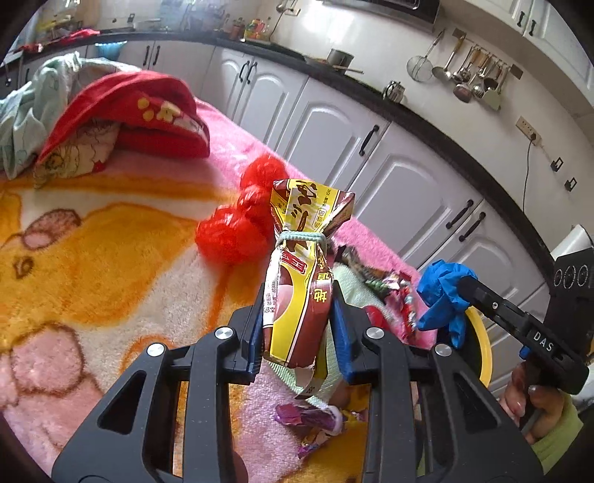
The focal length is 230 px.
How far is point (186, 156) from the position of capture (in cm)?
26.1

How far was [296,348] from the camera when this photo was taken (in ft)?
0.295

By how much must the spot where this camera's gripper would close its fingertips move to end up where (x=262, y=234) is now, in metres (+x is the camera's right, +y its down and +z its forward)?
(-0.030, -0.036, 0.071)

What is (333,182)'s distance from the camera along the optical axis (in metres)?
0.874

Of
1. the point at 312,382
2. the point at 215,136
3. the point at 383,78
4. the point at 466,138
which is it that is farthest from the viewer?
the point at 383,78

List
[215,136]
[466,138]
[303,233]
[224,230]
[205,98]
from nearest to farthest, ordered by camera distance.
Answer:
[303,233]
[224,230]
[215,136]
[466,138]
[205,98]

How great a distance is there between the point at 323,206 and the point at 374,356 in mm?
92

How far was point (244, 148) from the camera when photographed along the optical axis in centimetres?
36.9

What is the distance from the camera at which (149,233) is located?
18.5 cm

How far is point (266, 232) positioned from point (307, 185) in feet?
0.250

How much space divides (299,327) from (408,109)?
4.391 feet

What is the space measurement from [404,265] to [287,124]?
82.8 cm

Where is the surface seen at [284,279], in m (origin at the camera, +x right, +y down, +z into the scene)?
(-0.006, 0.020, 0.105)

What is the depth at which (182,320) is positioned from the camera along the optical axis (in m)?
0.149

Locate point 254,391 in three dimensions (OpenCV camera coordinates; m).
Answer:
(-0.030, 0.111, 0.135)

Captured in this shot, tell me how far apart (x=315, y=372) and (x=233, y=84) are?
4.489 ft

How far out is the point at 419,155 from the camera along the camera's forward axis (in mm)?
626

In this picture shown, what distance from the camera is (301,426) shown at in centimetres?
12.5

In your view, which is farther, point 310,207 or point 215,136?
point 215,136

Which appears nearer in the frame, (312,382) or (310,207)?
(312,382)

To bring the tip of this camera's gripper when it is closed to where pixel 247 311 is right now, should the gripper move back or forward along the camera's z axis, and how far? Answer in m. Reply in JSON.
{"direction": "back", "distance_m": 0.034}

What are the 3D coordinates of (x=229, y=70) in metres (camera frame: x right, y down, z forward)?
(-0.392, -0.964, 1.026)

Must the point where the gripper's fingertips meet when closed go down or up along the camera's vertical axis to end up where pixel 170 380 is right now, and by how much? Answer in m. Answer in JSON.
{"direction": "down", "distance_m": 0.017}

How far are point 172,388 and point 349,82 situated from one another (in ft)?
2.899

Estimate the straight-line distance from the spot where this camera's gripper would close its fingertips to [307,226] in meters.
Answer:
0.041

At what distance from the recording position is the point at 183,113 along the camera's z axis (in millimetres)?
230
